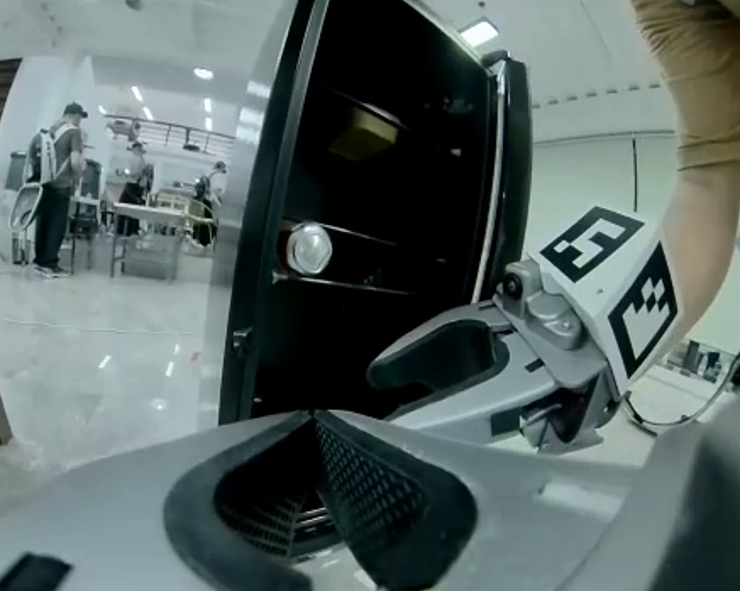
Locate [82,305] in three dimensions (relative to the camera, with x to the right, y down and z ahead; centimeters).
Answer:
(-190.2, 9.9, 105.3)

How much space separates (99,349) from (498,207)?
1.58 metres

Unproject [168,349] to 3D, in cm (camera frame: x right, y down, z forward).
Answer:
(-102.2, 30.0, 105.2)

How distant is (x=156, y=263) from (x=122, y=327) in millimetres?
1734

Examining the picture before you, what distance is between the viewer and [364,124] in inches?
15.91

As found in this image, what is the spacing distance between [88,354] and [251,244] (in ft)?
4.20

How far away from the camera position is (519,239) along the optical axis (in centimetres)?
40.0

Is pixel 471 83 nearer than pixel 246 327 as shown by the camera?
No

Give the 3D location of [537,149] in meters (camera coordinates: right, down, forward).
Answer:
(2.324, -1.873, 2.964)

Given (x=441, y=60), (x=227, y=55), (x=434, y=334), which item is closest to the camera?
(x=434, y=334)

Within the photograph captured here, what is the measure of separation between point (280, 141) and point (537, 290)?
10.14 inches

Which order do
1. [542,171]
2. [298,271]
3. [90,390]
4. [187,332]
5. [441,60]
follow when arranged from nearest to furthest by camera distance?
1. [298,271]
2. [441,60]
3. [90,390]
4. [187,332]
5. [542,171]

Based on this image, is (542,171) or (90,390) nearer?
(90,390)

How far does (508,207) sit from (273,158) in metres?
0.36

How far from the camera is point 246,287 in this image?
22.5 cm

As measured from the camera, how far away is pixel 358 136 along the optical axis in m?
0.43

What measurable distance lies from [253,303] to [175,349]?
1256 millimetres

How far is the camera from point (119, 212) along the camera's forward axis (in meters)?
1.67

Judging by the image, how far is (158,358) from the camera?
947mm

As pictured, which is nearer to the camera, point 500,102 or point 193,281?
point 500,102

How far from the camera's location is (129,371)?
76.5 cm

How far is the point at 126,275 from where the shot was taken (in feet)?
6.63

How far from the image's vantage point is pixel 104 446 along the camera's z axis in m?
0.42
